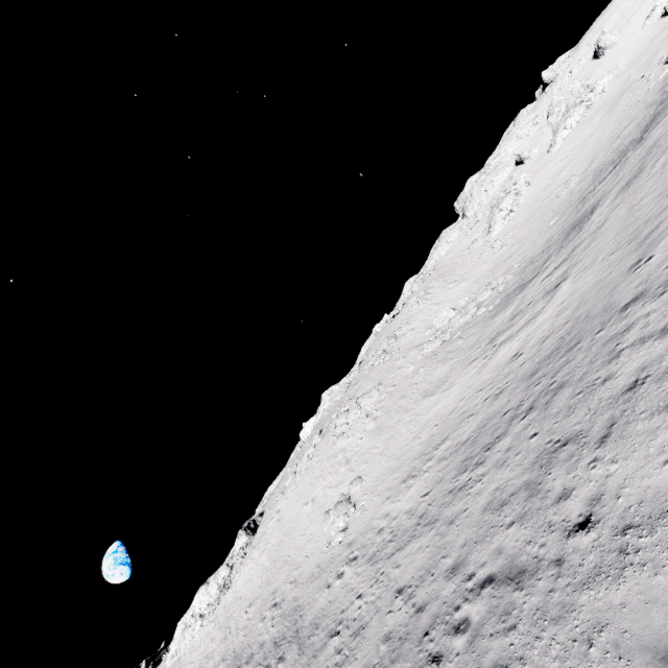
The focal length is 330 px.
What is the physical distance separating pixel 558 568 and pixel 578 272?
53.7ft

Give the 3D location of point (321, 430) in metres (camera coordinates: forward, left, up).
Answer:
(42.44, 1.53, -12.27)

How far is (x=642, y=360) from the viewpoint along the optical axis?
9508mm

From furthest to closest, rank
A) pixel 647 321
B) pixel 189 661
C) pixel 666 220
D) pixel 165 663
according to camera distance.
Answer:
1. pixel 165 663
2. pixel 189 661
3. pixel 666 220
4. pixel 647 321

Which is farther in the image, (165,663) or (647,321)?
(165,663)

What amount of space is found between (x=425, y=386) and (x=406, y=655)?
1922cm

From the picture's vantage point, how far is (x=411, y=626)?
10352 mm

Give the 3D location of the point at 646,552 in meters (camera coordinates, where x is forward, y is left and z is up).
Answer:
(5.94, -5.56, -3.89)

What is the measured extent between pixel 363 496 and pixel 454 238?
52002 mm

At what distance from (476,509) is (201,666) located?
28.1 m

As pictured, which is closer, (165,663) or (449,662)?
(449,662)

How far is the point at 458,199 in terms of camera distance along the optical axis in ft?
239

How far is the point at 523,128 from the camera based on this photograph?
60469 mm

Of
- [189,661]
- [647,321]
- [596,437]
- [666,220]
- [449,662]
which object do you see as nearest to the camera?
[449,662]

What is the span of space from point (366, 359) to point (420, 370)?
58.5ft

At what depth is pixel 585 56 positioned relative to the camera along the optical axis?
55.0 m

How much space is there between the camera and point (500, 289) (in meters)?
29.8

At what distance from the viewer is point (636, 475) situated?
23.5ft

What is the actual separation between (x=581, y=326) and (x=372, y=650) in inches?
570

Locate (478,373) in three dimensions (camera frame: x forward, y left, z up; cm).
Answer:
(2141, -926, -251)

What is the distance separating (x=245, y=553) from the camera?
36.8 meters

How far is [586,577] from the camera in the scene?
656 centimetres
